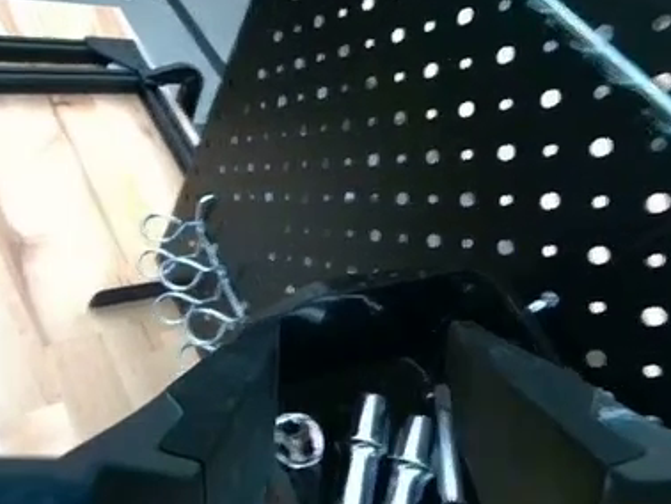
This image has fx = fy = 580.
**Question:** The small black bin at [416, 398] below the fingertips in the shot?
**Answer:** Yes

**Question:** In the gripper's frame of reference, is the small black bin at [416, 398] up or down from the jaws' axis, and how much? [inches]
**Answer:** Down by 2.9 inches

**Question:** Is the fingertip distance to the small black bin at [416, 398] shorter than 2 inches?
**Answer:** No

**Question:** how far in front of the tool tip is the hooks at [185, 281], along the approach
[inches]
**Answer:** 11.3 inches

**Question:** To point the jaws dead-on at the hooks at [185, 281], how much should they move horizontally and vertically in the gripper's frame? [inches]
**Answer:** Left by 4.1 inches and down by 4.7 inches

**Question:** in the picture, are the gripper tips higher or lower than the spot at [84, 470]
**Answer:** Higher

